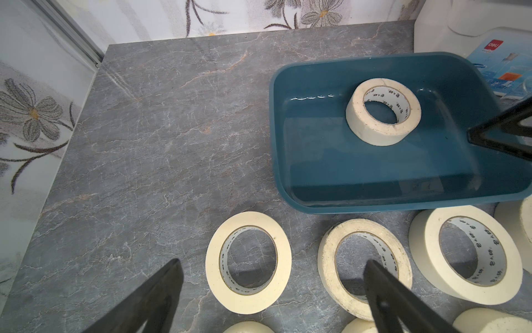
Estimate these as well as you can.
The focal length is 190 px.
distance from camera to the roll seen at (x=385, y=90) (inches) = 13.5
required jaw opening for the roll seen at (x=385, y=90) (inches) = 4.4
